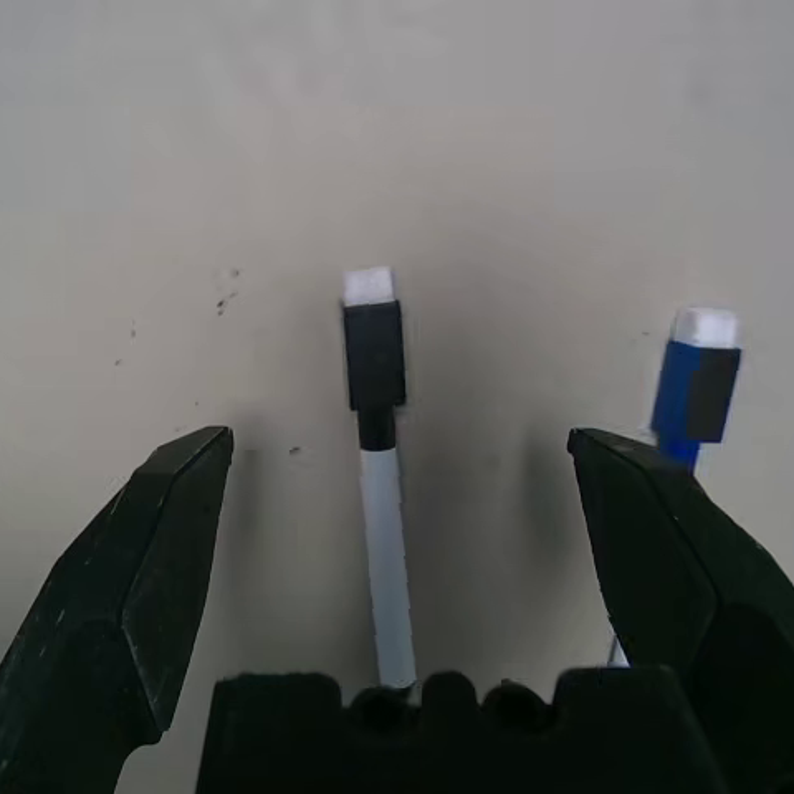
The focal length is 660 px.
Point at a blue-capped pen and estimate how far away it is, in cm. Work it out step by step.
Location: (688, 387)
Edges: (661, 380), (730, 396)
Size in the image = √((730 - 661)² + (396 - 380)²) = 71 px
Actual size ≈ 1.6 cm
Distance = focal length × actual size / size in the image = 660 × 1.6 / 71 = 14.9 cm
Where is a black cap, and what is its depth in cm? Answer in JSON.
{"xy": [377, 442], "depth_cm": 15.5}
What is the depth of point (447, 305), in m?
0.149
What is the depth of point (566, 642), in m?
0.177
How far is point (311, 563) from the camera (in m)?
0.163
